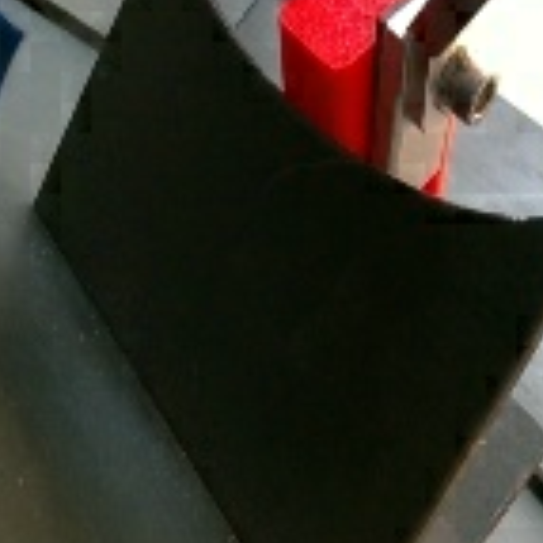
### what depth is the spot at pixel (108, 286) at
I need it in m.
Depth: 0.146 meters.

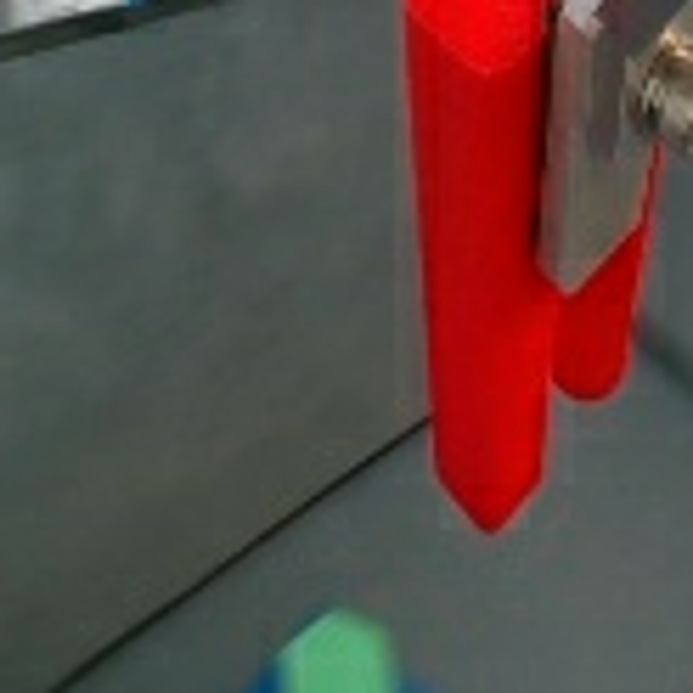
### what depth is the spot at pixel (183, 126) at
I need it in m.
Depth: 0.470 meters.

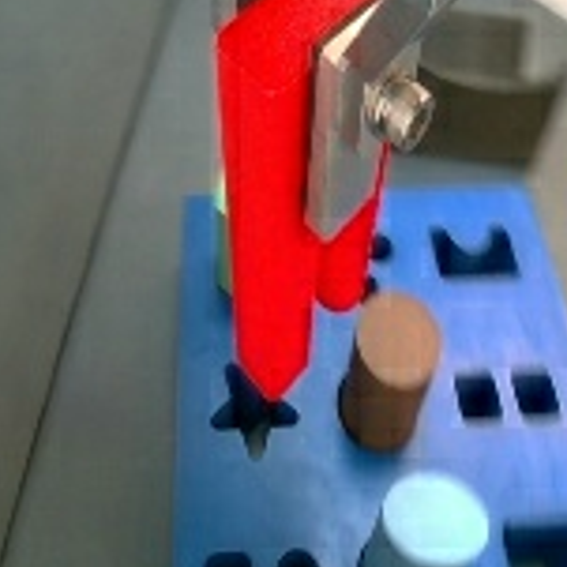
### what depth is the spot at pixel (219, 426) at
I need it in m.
Depth: 0.321 meters.

